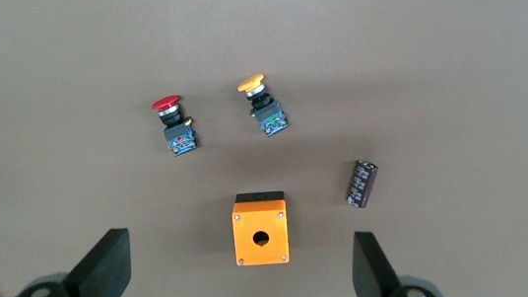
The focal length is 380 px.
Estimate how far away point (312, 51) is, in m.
0.527
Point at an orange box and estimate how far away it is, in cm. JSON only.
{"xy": [260, 214], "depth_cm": 50.4}
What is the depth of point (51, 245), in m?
0.581
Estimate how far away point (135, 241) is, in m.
0.580
